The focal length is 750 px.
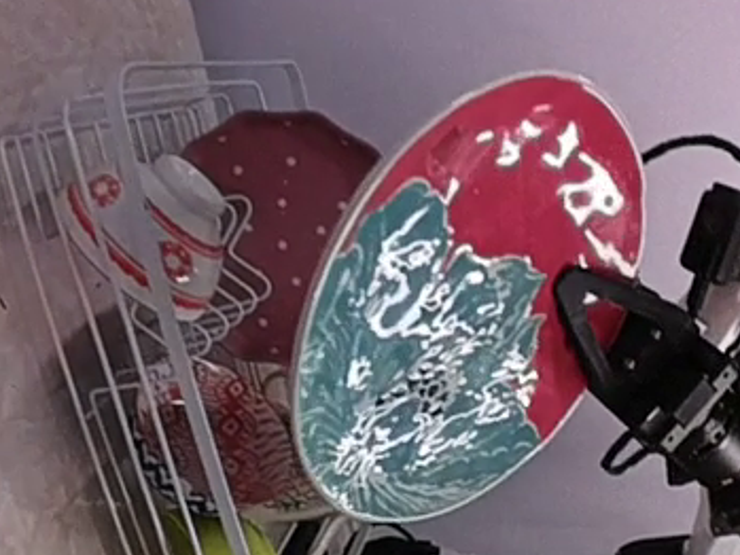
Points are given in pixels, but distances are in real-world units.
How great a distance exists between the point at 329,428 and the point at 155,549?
282mm

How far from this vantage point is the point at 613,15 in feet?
2.29

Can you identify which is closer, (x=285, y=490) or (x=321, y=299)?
(x=321, y=299)

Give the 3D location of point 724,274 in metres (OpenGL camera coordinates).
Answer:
(0.202, 0.005, -0.396)

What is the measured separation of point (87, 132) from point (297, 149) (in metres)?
0.15

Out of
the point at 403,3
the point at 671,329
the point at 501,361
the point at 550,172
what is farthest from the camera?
the point at 403,3

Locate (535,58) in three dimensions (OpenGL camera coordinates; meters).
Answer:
(0.167, 0.221, -0.722)

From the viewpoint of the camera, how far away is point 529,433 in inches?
14.92

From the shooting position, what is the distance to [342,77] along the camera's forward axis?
76.5 centimetres

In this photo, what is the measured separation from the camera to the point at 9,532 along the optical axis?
1.198 ft

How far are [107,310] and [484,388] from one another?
10.94 inches

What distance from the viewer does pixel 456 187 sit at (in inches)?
11.45

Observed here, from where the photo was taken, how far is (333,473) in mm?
296

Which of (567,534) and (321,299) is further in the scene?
(567,534)

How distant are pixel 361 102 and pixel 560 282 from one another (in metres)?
0.46

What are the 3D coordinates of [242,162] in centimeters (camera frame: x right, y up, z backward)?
(-9.2, 8.5, -54.2)

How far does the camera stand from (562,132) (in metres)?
0.31

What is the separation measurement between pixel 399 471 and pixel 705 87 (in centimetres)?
56.4

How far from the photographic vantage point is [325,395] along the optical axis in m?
0.28

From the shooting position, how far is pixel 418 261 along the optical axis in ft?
0.97

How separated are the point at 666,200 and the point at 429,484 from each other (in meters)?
0.51

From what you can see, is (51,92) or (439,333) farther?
(51,92)

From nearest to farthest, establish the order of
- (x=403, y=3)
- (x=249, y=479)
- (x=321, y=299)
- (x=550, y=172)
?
(x=321, y=299) < (x=550, y=172) < (x=249, y=479) < (x=403, y=3)
